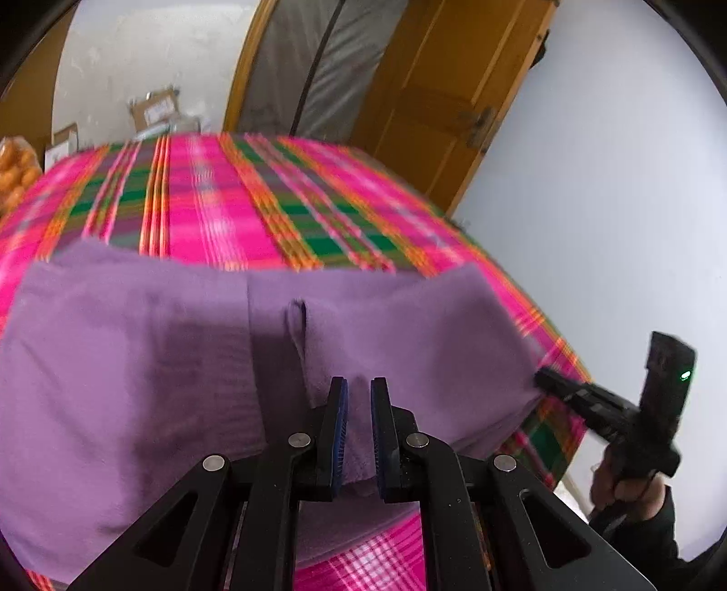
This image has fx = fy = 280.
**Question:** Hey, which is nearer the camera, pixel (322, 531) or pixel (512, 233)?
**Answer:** Pixel (322, 531).

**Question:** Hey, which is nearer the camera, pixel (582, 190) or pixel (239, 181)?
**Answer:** Pixel (239, 181).

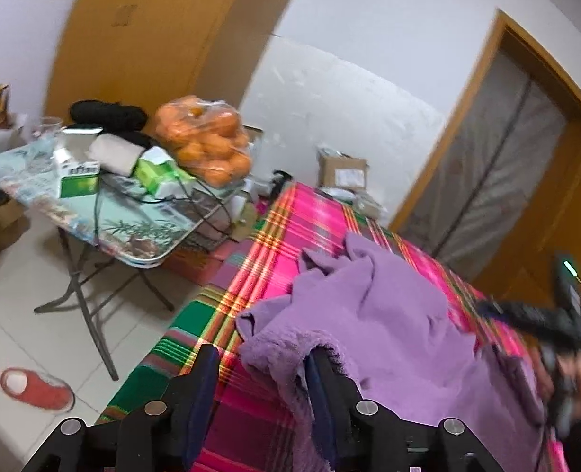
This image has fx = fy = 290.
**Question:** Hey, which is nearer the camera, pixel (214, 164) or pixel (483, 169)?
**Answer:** Pixel (214, 164).

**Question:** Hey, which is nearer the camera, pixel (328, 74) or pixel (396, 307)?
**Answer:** Pixel (396, 307).

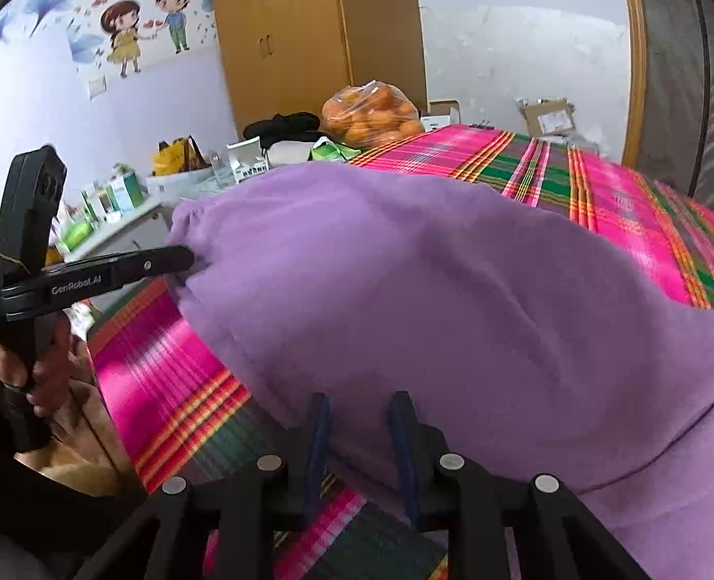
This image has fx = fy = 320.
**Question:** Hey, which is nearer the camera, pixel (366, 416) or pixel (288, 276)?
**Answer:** Pixel (366, 416).

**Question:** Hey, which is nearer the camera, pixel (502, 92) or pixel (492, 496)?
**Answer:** Pixel (492, 496).

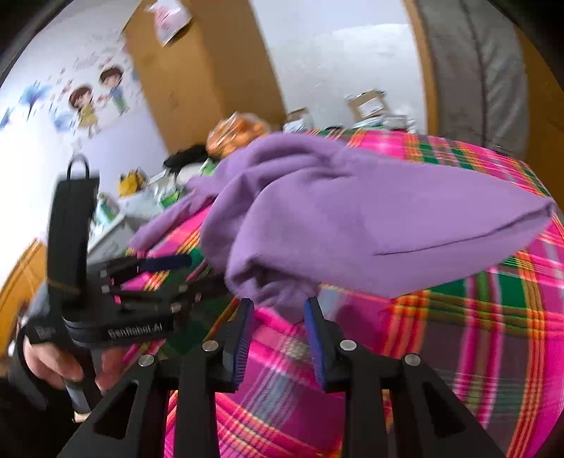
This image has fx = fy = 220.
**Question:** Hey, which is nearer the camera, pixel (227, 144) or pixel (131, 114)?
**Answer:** Pixel (227, 144).

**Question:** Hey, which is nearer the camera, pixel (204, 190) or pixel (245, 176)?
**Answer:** Pixel (245, 176).

